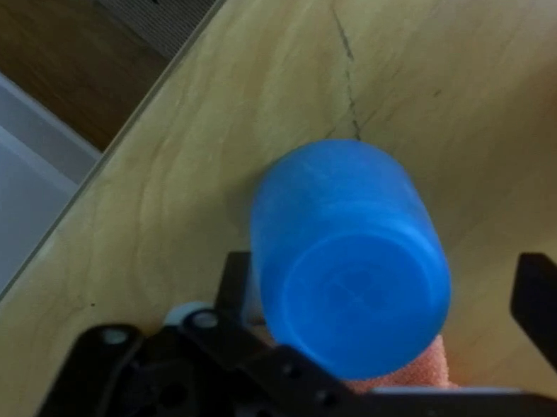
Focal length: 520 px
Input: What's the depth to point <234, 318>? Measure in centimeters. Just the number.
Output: 12.0
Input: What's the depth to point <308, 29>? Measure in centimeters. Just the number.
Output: 21.2
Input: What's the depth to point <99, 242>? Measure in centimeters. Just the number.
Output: 23.7
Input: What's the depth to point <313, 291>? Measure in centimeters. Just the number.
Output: 14.8
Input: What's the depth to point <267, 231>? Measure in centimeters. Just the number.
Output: 17.0
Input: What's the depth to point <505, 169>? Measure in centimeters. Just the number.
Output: 22.6
